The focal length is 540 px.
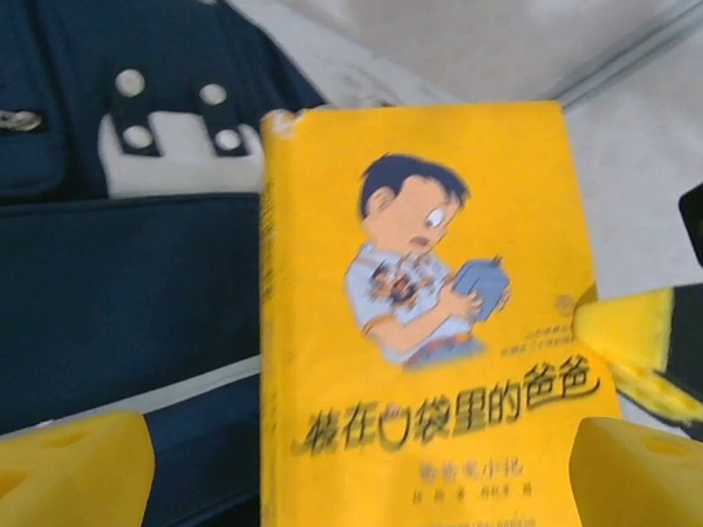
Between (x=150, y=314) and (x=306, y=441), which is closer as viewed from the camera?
(x=306, y=441)

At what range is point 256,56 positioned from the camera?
1.327 feet

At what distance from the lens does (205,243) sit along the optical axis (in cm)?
29.2

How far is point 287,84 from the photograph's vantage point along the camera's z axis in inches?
16.37

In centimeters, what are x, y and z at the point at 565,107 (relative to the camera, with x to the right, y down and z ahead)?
(30.8, -22.4, 77.3)

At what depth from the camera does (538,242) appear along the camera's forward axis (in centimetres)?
24.3

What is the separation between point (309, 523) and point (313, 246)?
0.373 feet

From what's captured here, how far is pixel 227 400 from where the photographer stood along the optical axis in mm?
264

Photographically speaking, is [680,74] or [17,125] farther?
[680,74]

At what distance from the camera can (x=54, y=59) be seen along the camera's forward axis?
29.7cm

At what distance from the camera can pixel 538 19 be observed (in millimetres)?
640

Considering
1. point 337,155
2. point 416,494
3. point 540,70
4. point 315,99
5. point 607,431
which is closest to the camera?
point 607,431

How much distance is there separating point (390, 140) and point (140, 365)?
0.521 ft

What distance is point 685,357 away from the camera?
0.674ft

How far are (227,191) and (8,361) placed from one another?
0.153 meters

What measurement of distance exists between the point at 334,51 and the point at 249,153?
289 mm

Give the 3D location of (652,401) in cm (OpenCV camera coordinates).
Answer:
(13.1, 6.0, 23.0)

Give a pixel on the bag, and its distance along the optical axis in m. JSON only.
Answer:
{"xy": [83, 279], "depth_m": 0.251}
